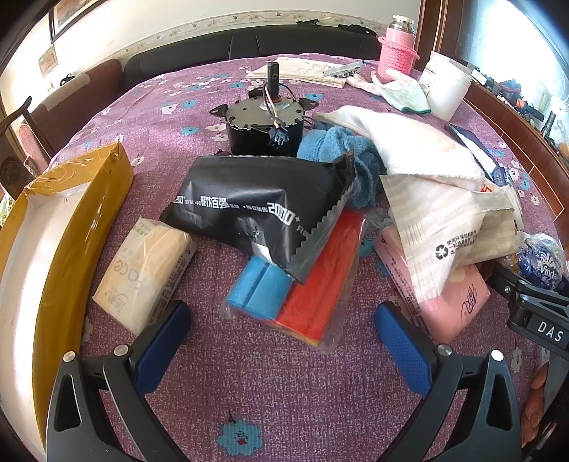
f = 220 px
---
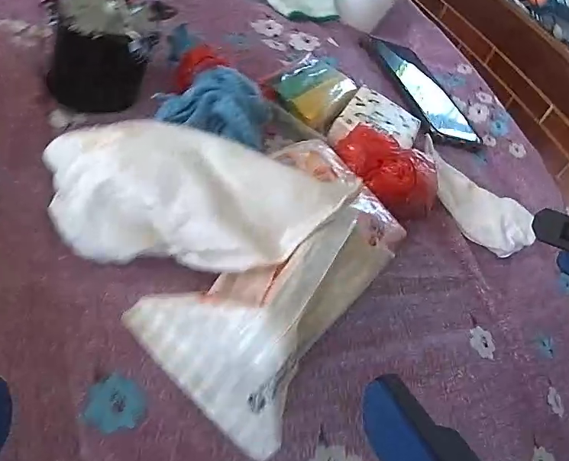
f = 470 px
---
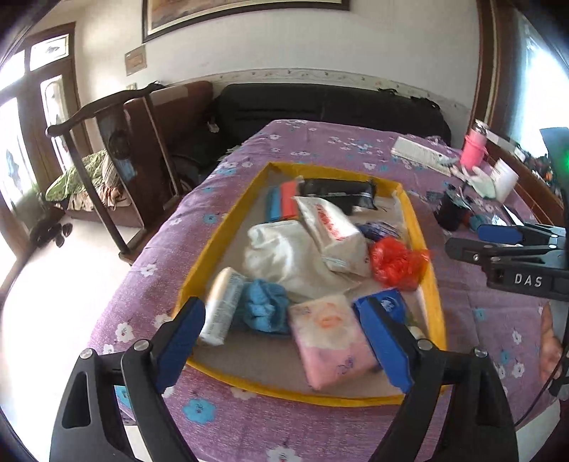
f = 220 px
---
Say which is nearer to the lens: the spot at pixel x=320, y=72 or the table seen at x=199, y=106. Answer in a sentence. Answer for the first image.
Depth-wise, of the spot at pixel x=320, y=72 and the table seen at x=199, y=106, the nearer is the table seen at x=199, y=106.
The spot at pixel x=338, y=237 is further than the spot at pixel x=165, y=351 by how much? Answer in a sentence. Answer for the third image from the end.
Seen from the camera, the spot at pixel x=338, y=237 lies further off than the spot at pixel x=165, y=351 by about 3.3 centimeters.
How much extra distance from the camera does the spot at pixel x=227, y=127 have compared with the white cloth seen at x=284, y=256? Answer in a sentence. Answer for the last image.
Measured from the camera, the spot at pixel x=227, y=127 sits behind the white cloth seen at x=284, y=256 by 125.4 centimeters.
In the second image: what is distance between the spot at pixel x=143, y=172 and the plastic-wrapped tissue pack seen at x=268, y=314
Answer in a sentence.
In the real scene, the spot at pixel x=143, y=172 and the plastic-wrapped tissue pack seen at x=268, y=314 are separated by 7.0 centimeters, point to point.
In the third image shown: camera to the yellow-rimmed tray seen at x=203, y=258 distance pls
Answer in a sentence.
Relative to the camera, the yellow-rimmed tray seen at x=203, y=258 sits at a depth of 19.6 centimeters.
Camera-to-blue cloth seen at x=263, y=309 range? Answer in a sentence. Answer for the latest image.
The distance from the camera to the blue cloth seen at x=263, y=309 is 15.9 centimeters.
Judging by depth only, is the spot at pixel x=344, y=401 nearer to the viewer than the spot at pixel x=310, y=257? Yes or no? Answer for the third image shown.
yes
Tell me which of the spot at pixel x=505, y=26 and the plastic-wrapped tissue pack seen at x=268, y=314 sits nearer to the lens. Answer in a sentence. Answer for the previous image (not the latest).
Out of the spot at pixel x=505, y=26 and the plastic-wrapped tissue pack seen at x=268, y=314, closest to the camera is the plastic-wrapped tissue pack seen at x=268, y=314.
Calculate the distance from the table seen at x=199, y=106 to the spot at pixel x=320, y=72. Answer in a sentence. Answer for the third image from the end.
A straight line from the table seen at x=199, y=106 to the spot at pixel x=320, y=72 would be 27.4 centimeters long.
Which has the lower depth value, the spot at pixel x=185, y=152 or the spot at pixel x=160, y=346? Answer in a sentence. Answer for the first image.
Of the spot at pixel x=185, y=152 and the spot at pixel x=160, y=346, the camera is closer to the spot at pixel x=160, y=346.
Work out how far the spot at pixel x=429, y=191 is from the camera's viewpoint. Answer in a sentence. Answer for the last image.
From the lens, the spot at pixel x=429, y=191 is about 36.5 centimeters away.
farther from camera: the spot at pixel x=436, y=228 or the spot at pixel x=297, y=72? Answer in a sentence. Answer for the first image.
From the camera's viewpoint, the farther of the spot at pixel x=436, y=228 and the spot at pixel x=297, y=72 is the spot at pixel x=297, y=72.
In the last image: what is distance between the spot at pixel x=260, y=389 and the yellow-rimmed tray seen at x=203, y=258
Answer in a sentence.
Taking depth into account, the spot at pixel x=260, y=389 and the yellow-rimmed tray seen at x=203, y=258 are 12.7 centimeters apart.
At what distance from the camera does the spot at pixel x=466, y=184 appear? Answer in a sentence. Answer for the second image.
Measured from the camera, the spot at pixel x=466, y=184 is 34.1 centimeters away.
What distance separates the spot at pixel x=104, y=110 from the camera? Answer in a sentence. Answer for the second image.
Relative to the camera, the spot at pixel x=104, y=110 sits at a depth of 24.3 centimeters.
